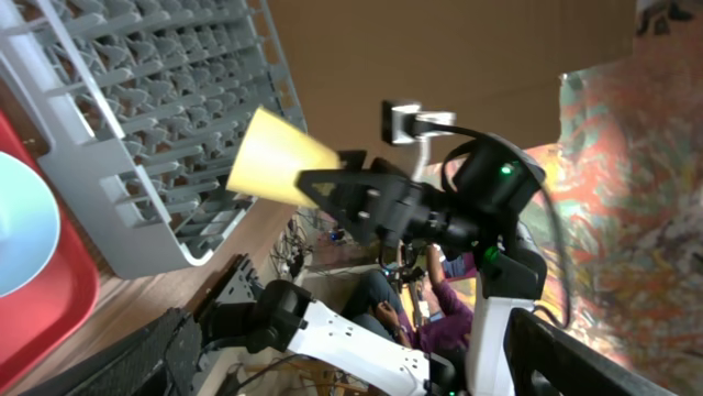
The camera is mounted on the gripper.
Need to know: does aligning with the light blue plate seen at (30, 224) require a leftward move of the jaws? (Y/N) Y.
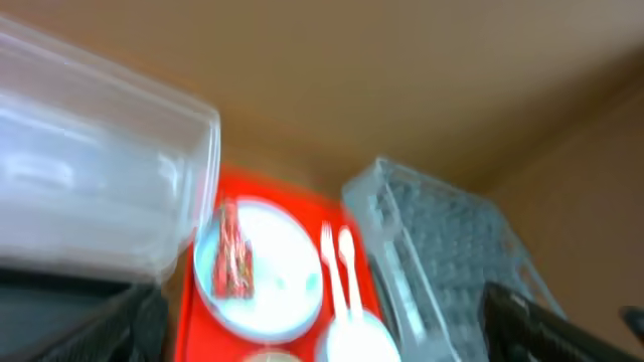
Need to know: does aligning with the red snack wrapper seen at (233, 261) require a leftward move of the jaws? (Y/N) Y.
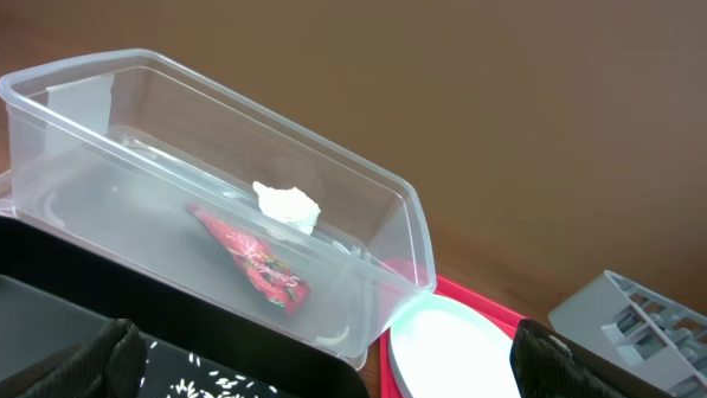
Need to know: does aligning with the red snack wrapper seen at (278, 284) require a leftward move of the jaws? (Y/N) Y.
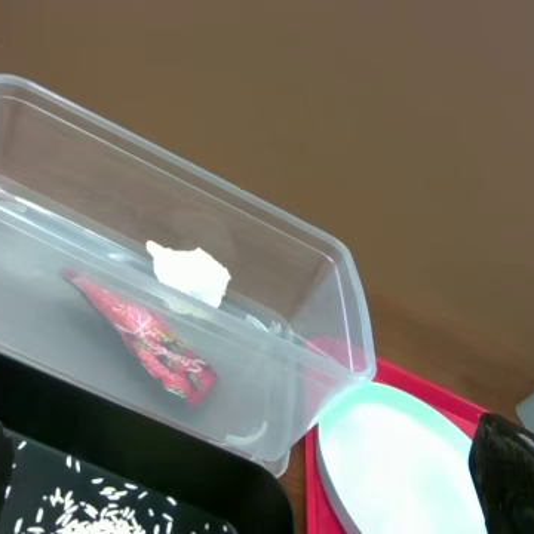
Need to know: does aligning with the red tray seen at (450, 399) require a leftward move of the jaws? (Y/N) N.
